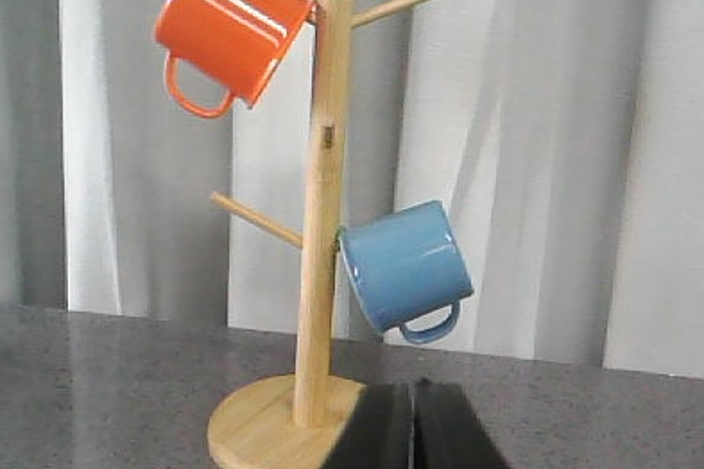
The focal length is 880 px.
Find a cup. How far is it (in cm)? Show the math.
Location: (403, 260)
Opposite edges: (356, 294), (463, 260)
Apparent span = sqrt((463 - 356)^2 + (294 - 260)^2) = 112 px
Physical span ≈ 6.9 cm
Distance = focal length * physical span / apparent span = 880 * 6.9 / 112 = 54.2 cm
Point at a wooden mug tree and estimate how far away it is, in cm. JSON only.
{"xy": [273, 434], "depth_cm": 57.6}
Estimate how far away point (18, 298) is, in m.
0.77
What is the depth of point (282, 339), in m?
0.73
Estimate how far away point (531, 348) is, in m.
0.73
